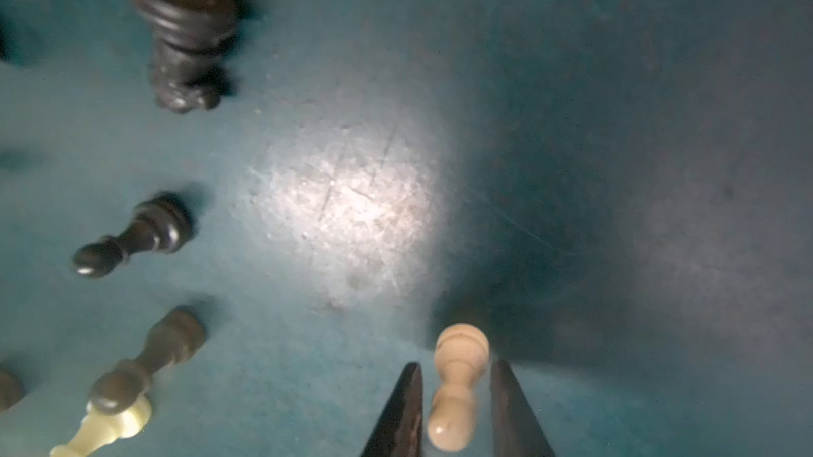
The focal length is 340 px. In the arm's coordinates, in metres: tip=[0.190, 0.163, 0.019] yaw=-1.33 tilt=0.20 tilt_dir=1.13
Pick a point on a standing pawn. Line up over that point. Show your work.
Standing pawn: pixel (459, 382)
Where the gripper would land: (446, 387)
Error right in the image ≈ 0.004 m
Error up in the image ≈ 0.007 m
Image right, in the arm's axes = (cos(yaw), sin(yaw)) = (cos(-1.33), sin(-1.33)) = (0.238, -0.971)
Image up, in the arm's axes = (-sin(yaw), cos(yaw)) = (0.971, 0.238)
Move = error right × image right + error up × image up = 0.004 × (0.238, -0.971) + 0.007 × (0.971, 0.238) = (0.008, -0.002) m
New position = tip + move = (0.190, 0.163) + (0.008, -0.002) = (0.198, 0.161) m
Length of the move = √(0.008² + (-0.002)²) = 0.008 m
Lined up before the move (within 0.02 m)? 0.008 < 0.02, so yes
